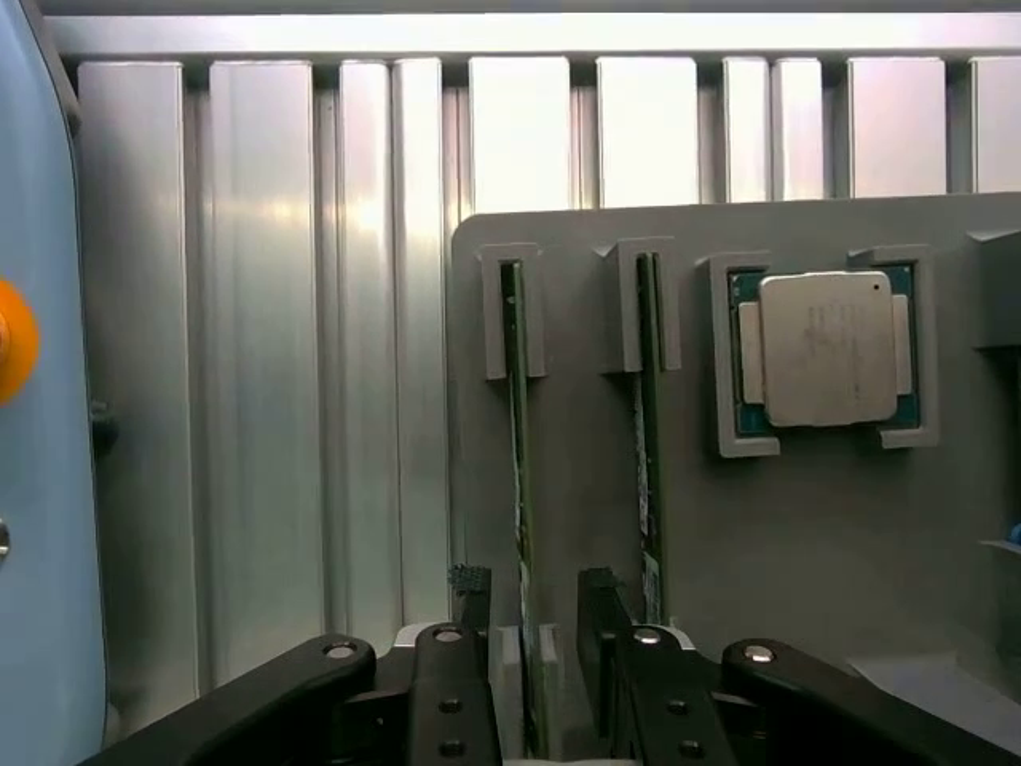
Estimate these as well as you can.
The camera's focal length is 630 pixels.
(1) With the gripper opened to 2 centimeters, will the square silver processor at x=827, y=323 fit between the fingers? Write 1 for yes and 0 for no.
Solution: 0
